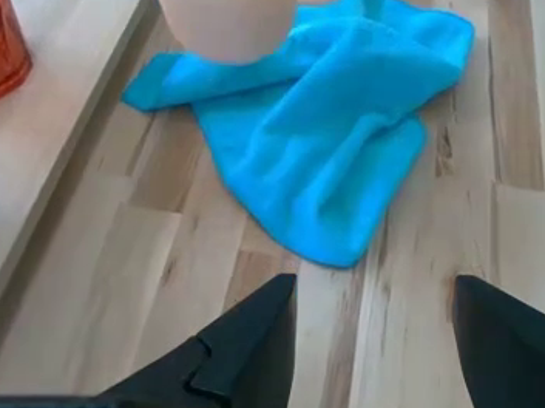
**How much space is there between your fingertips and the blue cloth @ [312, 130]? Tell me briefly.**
Estimated at 28.4 cm.

